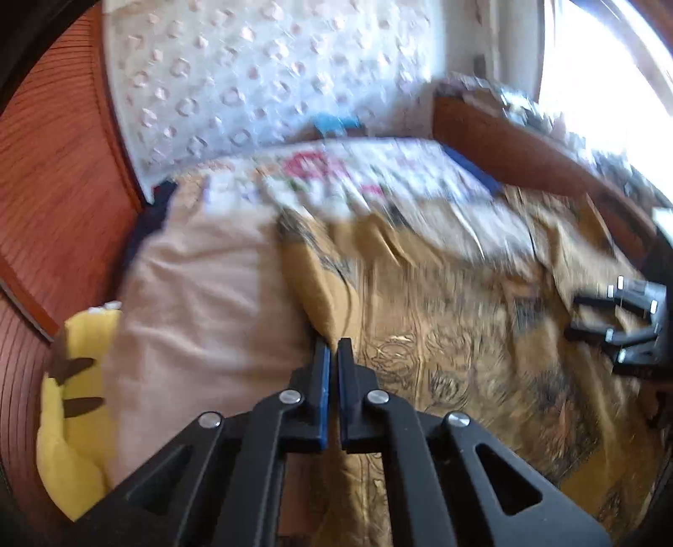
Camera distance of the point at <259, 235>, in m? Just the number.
0.177
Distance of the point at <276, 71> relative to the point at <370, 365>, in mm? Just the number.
1893
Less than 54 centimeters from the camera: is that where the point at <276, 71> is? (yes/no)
no
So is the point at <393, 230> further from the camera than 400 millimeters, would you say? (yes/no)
no
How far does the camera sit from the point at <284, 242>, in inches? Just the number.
6.6
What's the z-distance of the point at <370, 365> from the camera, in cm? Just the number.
14.3
